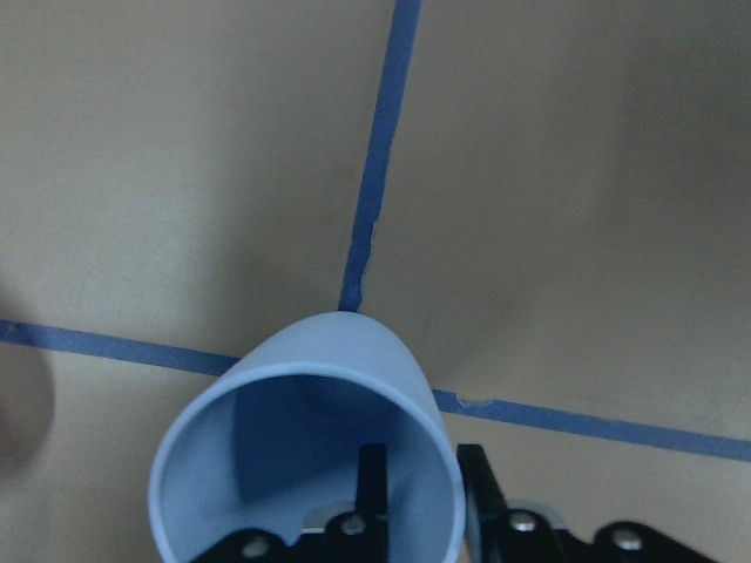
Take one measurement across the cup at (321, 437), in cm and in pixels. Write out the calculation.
Physical span ≈ 7.2 cm
Edge pixels: (164, 437), (447, 437)
Span in the image = 447 - 164 = 283 px
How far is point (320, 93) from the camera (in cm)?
22.7
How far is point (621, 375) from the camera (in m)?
0.253
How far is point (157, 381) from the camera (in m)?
0.249
